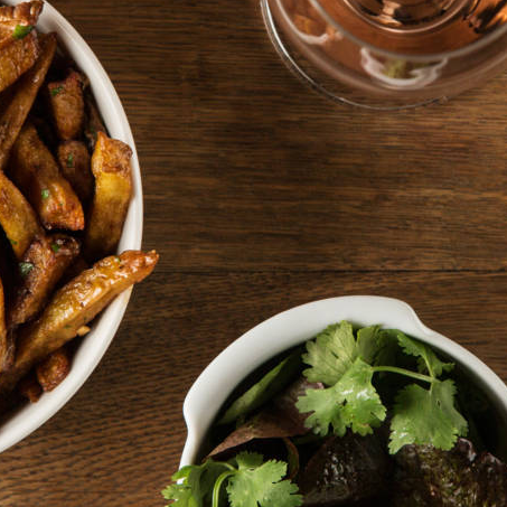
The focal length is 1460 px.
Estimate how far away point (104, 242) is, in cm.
44.8
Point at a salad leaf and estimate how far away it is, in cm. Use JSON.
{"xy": [454, 500], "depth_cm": 43.1}
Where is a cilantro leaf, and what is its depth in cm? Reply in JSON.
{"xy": [231, 500], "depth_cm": 43.0}
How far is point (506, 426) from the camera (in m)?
0.447
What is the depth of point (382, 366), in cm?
44.2
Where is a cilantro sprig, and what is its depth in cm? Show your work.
Position in the image: (362, 395)
Endpoints: (303, 359), (467, 422)
Apparent size = sqrt((467 - 303)^2 + (422 - 359)^2) = 176 px
Physical size: about 5.1 cm
Depth = focal length * physical size / apparent size = 1460 * 5.1 / 176 = 42.3 cm
